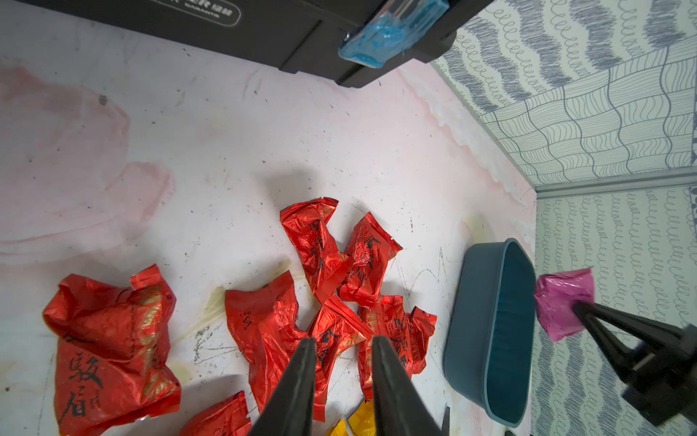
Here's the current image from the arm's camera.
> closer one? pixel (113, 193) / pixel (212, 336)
Pixel (113, 193).
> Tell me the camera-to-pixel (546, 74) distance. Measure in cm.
41.4 cm.
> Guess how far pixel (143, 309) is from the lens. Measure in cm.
13.7 cm.
